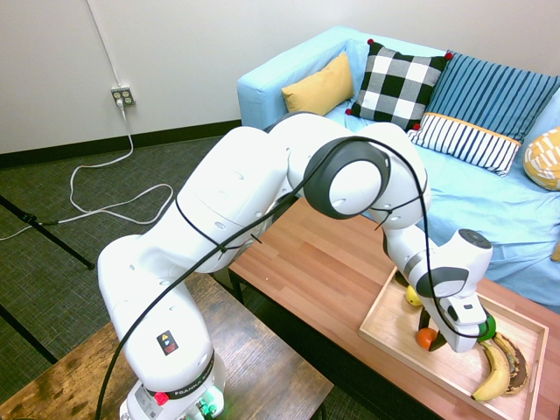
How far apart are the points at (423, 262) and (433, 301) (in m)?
0.20
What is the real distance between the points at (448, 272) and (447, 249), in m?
0.05
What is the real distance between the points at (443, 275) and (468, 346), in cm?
20.5
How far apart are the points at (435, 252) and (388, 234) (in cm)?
9.5
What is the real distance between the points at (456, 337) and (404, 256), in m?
0.22
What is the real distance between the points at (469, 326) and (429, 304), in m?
0.13
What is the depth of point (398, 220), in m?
0.54
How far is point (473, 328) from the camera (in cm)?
72.7
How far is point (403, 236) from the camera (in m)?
0.74
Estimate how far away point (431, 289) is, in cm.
67.0
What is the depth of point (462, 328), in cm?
72.4
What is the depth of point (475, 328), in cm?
72.7
